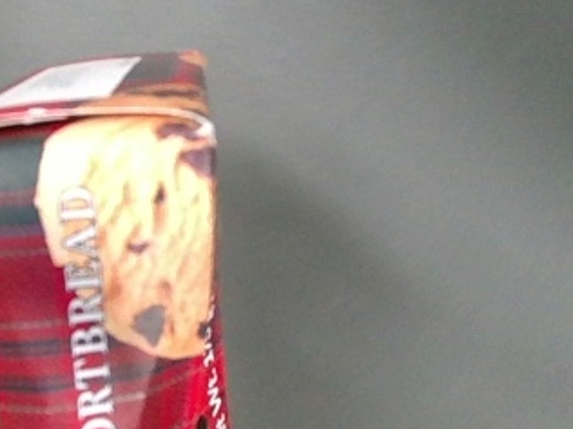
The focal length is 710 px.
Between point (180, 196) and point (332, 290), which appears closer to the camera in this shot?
point (180, 196)

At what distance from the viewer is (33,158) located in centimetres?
7.2

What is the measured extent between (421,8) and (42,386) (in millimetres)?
222

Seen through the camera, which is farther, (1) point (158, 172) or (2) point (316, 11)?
(2) point (316, 11)

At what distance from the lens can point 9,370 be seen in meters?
0.078

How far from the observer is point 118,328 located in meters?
0.079

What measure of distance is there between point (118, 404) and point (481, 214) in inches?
8.81

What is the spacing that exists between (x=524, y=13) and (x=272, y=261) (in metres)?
0.129

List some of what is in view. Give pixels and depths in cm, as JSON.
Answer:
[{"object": "tartan carton", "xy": [80, 355], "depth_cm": 7.8}]

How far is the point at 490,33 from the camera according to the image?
0.269 metres

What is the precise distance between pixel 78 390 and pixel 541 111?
0.238m

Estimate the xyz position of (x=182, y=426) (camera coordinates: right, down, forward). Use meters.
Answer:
(-0.014, 0.028, 0.091)

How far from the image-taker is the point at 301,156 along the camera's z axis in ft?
0.887

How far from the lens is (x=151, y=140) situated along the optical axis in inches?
3.01

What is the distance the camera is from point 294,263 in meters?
0.279

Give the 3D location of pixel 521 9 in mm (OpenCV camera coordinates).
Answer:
(83, -74, 268)

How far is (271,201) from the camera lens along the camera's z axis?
27.2cm
